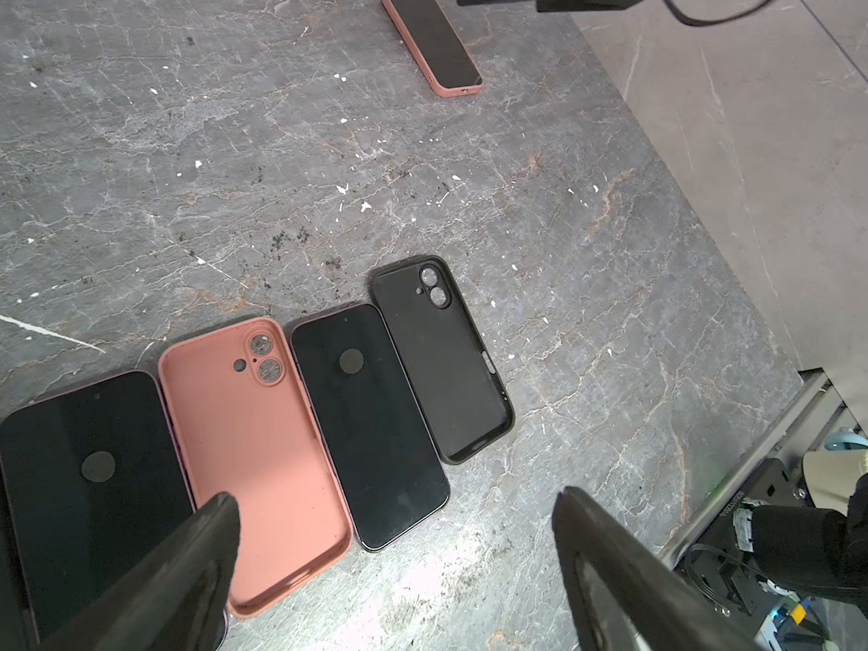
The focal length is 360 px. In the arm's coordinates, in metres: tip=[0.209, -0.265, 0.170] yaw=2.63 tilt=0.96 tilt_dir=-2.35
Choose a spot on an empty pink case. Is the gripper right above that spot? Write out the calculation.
Empty pink case: at (251, 469)
Going straight down, the gripper lands at: (310, 506)
Offset right in the image ≈ -0.037 m
Offset up in the image ≈ 0.019 m
Image right, in the arm's axes = (cos(yaw), sin(yaw)) = (cos(2.63), sin(2.63)) = (-0.872, 0.490)
Image up, in the arm's axes = (-sin(yaw), cos(yaw)) = (-0.490, -0.872)
Move = offset right * image right + offset up * image up = -0.037 * (-0.872, 0.490) + 0.019 * (-0.490, -0.872) = (0.023, -0.035) m
New position = tip + move = (0.209, -0.265) + (0.023, -0.035) = (0.232, -0.300) m
Distance to move = sqrt(0.023^2 + (-0.035)^2) = 0.042 m
Lined up (within 0.02 m)? 0.042 >= 0.02, so no
